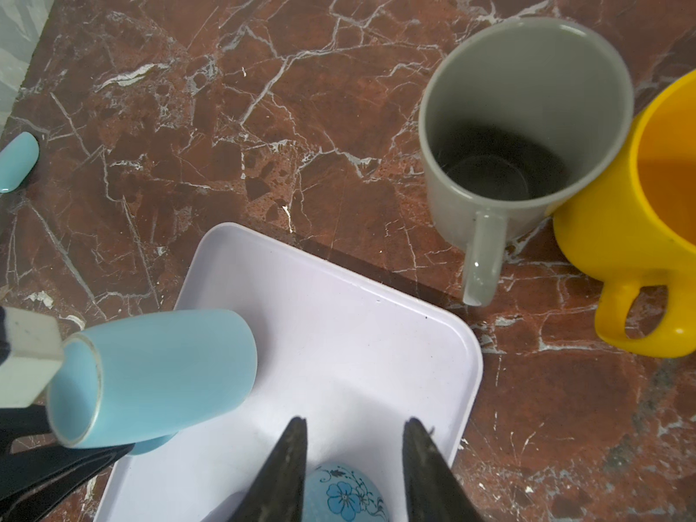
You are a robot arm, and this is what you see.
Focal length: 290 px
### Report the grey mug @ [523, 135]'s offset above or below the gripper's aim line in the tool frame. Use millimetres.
71 up

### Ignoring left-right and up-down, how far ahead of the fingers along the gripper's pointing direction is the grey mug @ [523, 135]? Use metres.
0.147

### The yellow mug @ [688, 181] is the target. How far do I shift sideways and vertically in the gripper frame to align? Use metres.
0.209 to the right; 0.049 up

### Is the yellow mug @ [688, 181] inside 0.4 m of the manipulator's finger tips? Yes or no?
yes

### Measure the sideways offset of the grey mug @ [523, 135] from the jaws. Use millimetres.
118 to the right

